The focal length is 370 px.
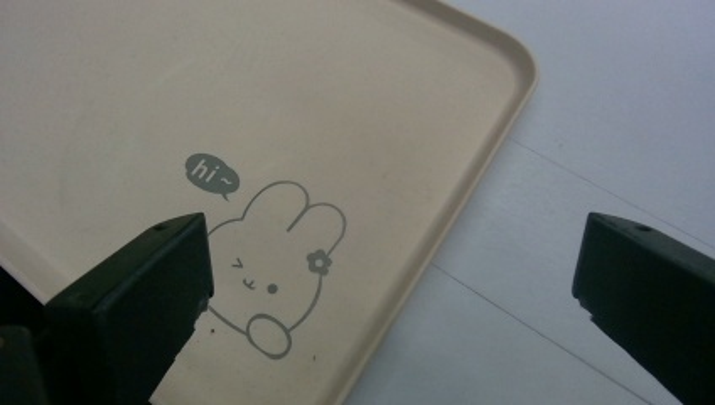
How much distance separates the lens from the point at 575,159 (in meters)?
0.21

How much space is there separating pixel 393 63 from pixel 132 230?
0.563ft

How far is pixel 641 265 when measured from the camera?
73mm

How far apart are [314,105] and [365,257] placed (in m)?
0.09

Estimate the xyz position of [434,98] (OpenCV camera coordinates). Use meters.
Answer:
(0.046, -0.061, 0.216)

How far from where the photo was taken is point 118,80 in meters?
0.21

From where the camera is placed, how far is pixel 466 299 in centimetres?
16.7

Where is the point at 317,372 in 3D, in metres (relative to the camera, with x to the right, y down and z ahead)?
(-0.016, 0.070, 0.151)

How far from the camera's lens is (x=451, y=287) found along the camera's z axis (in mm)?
170

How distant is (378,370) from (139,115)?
0.18 m

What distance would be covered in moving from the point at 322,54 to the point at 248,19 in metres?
0.06

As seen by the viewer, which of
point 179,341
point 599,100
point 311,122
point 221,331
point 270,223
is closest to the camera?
point 179,341

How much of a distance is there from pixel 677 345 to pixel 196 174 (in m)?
0.19

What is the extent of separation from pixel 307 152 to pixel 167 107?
0.279 feet

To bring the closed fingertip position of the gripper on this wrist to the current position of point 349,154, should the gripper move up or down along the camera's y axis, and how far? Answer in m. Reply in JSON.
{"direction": "up", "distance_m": 0.032}

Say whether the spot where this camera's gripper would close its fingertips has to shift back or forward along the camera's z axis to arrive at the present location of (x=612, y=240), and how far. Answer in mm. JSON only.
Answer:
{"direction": "back", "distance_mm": 33}

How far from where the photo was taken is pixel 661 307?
0.07 m

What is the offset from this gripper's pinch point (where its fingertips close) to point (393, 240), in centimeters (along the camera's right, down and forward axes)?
(0.9, 1.2, 6.5)

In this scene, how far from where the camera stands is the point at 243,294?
16.3cm

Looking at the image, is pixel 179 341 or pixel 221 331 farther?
pixel 221 331

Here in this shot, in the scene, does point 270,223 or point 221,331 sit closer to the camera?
point 221,331

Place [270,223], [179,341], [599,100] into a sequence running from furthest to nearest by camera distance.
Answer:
[599,100]
[270,223]
[179,341]

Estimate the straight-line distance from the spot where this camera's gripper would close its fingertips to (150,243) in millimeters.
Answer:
63

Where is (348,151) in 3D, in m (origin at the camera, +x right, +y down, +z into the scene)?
(-0.005, -0.027, 0.198)

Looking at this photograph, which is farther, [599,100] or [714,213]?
[599,100]

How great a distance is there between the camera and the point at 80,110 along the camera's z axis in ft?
0.66

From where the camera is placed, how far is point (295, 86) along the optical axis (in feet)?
0.71
